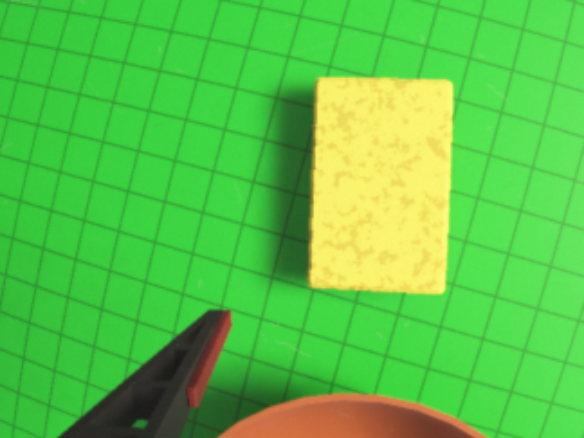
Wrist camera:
### What's the distance to the sponge seen at (x=379, y=184) from the camera position in cm? Reply in plain English.
The depth of the sponge seen at (x=379, y=184) is 31.3 cm.

### What's the distance to the spot at (x=83, y=314) from the camera position in cm? Reply in plain English.
The depth of the spot at (x=83, y=314) is 37.3 cm.

### What's the distance to the spot at (x=482, y=164) from the camera position in cm? Reply in plain English.
The depth of the spot at (x=482, y=164) is 33.0 cm.

